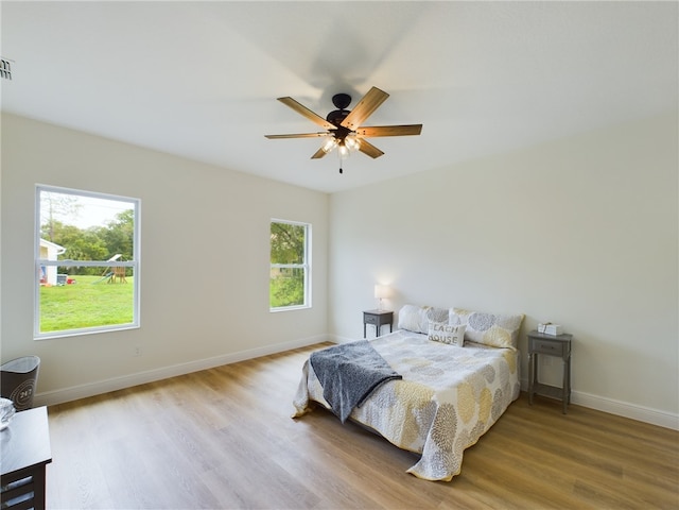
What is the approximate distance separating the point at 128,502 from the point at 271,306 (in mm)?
3218

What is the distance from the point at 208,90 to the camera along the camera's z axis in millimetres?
2426

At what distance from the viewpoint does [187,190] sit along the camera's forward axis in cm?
399

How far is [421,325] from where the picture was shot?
402 centimetres

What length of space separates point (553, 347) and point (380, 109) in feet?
9.31

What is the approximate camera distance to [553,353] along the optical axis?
119 inches

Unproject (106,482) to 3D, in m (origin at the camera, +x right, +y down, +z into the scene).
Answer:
(-1.51, 1.48, 1.98)

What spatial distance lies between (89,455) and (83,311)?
164 cm

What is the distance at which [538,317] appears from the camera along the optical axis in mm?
3410

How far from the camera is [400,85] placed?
2318 mm

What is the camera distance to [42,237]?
121 inches

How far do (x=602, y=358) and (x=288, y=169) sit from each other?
4.25 metres

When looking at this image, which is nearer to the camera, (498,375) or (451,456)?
(451,456)

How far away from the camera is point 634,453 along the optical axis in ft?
7.61

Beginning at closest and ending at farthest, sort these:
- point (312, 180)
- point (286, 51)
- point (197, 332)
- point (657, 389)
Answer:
point (286, 51)
point (657, 389)
point (197, 332)
point (312, 180)

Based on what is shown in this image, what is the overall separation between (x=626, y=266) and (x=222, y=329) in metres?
4.72

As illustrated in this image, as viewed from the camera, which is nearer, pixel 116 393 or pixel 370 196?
pixel 116 393

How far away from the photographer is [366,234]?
16.9ft

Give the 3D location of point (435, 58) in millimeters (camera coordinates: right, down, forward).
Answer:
(641, -1306, 2029)

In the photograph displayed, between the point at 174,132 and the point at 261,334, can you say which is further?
the point at 261,334

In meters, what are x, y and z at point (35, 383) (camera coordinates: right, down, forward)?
(-2.68, 1.13, 2.68)

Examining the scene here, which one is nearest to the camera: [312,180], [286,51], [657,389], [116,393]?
[286,51]

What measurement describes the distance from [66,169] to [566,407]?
553 cm
